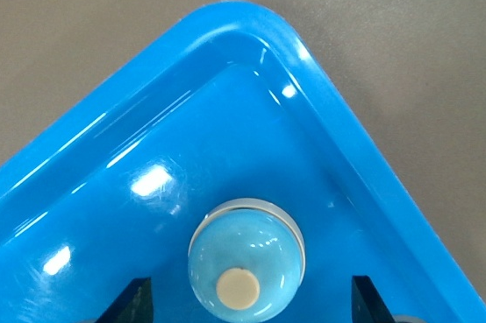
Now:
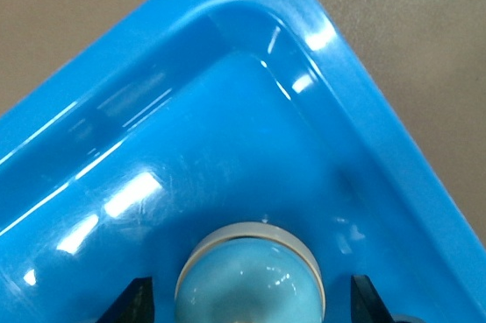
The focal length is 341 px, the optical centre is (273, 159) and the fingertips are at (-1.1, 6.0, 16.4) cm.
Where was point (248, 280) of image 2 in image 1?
[244, 239]
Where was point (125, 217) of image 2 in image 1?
[149, 194]
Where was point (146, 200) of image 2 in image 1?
[166, 181]
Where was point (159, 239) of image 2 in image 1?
[176, 211]
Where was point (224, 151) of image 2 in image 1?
[227, 143]
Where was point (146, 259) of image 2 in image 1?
[166, 227]
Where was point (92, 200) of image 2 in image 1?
[124, 181]
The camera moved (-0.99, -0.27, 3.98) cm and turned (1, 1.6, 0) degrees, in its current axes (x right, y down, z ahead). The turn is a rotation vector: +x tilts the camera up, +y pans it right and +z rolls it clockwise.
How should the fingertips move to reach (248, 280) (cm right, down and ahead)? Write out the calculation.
Match in image 1: (244, 239)
Lens distortion: small
Corrected for the turn = (244, 239) rotated by (-1, -1.6, 0) degrees = (234, 246)
Shift in y = 246 - 280 = -34 px
Pixels from centre = 246 - 159 = 87 px
Depth = (focal length · move down - pixels from centre · move ahead) / shift = (341 · (-0.27) - 87 · 3.98) / (-34) = (-92.07 - 346.26) / (-34) = -438.33 / (-34) = 12.9 cm
Right of the camera = (x - centre x) · depth / focal length = (248 - 273) · 12.9 / 341 = -0.9 cm
Down from the camera = (y - centre y) · depth / focal length = (280 - 159) · 12.9 / 341 = 4.6 cm
From the fingertips = (right, down, depth) - fingertips = (-0.9, 4.6, 12.9) - (-1.1, 6.0, 16.4) = (0.2, -1.4, -3.5) cm
Is that point where the fingertips would close? maybe
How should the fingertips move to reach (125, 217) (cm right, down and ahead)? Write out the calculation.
Match in image 1: (149, 194)
Lens distortion: small
Corrected for the turn = (149, 194) rotated by (-1, -1.6, 0) degrees = (138, 200)
Shift in y = 200 - 217 = -17 px
Pixels from centre = 200 - 159 = 41 px
Depth = (focal length · move down - pixels from centre · move ahead) / shift = (341 · (-0.27) - 41 · 3.98) / (-17) = (-92.07 - 163.18) / (-17) = -255.25 / (-17) = 15.0 cm
Right of the camera = (x - centre x) · depth / focal length = (125 - 273) · 15.0 / 341 = -6.5 cm
Down from the camera = (y - centre y) · depth / focal length = (217 - 159) · 15.0 / 341 = 2.6 cm
From the fingertips = (right, down, depth) - fingertips = (-6.5, 2.6, 15.0) - (-1.1, 6.0, 16.4) = (-5.4, -3.4, -1.4) cm
Is that point where the fingertips would close? no
